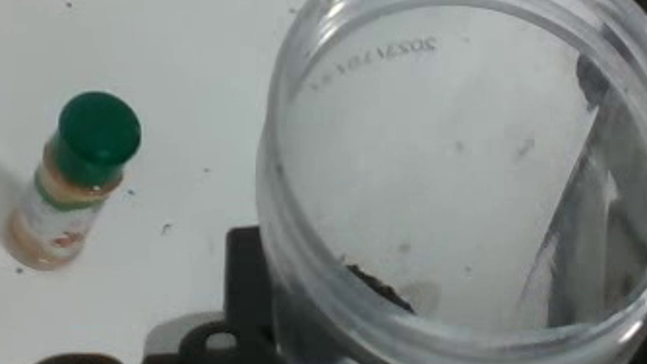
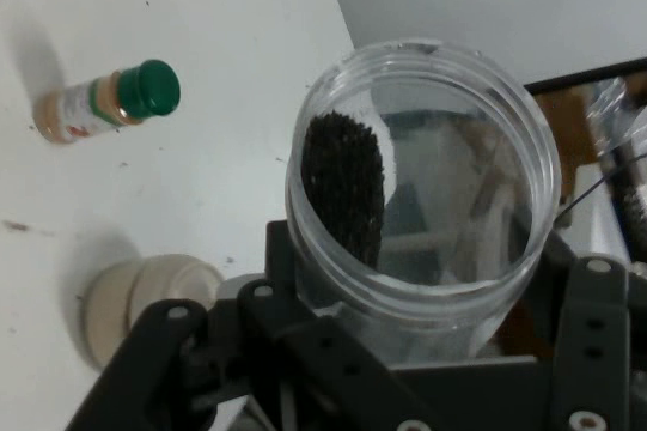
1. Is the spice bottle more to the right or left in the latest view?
left
